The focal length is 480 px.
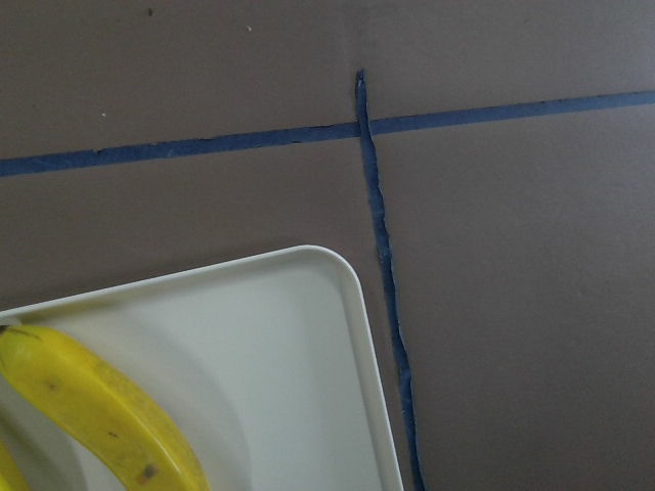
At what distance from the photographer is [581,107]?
35.3 cm

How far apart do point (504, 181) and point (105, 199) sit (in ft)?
0.863

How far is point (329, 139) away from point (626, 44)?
0.822ft

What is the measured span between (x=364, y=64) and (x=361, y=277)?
0.143 metres

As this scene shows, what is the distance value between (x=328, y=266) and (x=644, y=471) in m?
0.283

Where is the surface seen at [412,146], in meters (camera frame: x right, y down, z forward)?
(0.058, -0.069, 0.324)

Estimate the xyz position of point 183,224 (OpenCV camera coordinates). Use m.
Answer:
(-0.088, -0.014, 0.291)

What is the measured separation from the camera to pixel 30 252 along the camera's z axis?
0.898ft

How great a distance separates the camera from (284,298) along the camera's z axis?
0.299 metres

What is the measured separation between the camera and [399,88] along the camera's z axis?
325 millimetres

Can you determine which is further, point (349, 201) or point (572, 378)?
point (572, 378)

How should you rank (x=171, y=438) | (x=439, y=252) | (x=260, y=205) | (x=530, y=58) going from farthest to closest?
(x=530, y=58) > (x=439, y=252) > (x=260, y=205) > (x=171, y=438)

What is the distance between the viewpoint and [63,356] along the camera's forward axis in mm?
247

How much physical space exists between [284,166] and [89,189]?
11.7 centimetres

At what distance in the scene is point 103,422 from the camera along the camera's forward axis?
9.68 inches

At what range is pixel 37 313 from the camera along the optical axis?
0.890ft

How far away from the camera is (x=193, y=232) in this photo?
0.959ft

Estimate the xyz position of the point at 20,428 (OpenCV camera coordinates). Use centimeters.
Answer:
(-17.5, 10.2, 26.9)

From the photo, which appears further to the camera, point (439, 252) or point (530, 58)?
point (530, 58)

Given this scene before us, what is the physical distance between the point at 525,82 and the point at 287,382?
0.269 m

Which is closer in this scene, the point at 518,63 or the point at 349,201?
the point at 349,201

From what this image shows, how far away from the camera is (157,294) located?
28.4cm

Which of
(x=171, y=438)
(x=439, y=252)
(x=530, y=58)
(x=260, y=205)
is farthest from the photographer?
(x=530, y=58)
